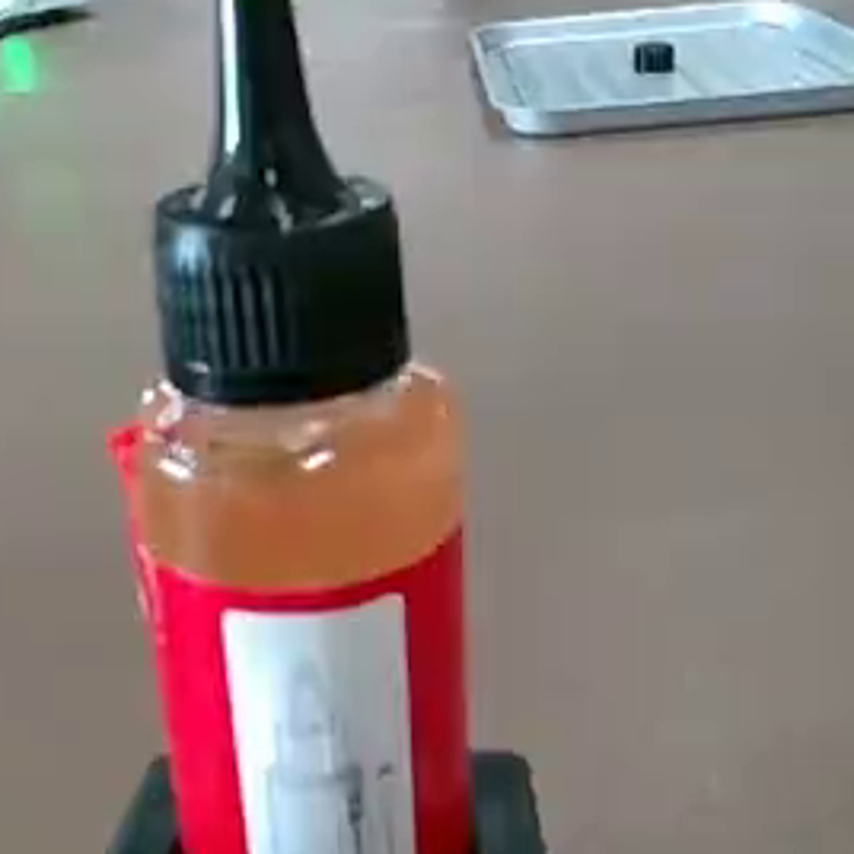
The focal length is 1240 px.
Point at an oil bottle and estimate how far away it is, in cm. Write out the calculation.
Pixel: (288, 450)
Opposite edges: (131, 516), (459, 470)
Apparent span = √((459 - 131)² + (516 - 470)²) = 331 px
Actual span ≈ 3.0 cm
Depth = focal length × actual span / apparent span = 1240 × 3.0 / 331 = 11.2 cm
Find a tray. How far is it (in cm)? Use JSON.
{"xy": [747, 58], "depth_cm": 65.7}
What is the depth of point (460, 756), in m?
0.126
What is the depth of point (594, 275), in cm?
38.5
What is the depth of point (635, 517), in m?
0.252
